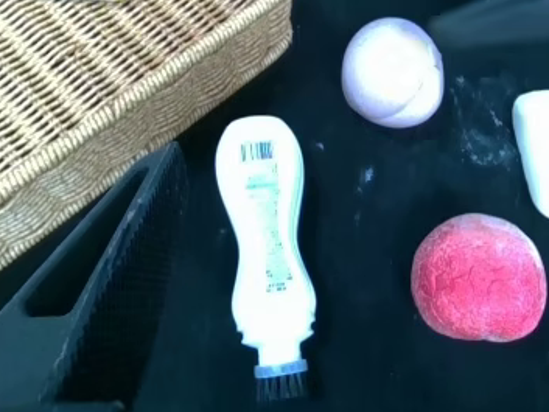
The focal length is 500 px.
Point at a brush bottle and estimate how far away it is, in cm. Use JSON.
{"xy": [266, 249], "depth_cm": 25.6}
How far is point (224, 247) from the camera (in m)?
0.289
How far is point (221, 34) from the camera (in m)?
0.261
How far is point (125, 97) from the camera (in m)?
0.241
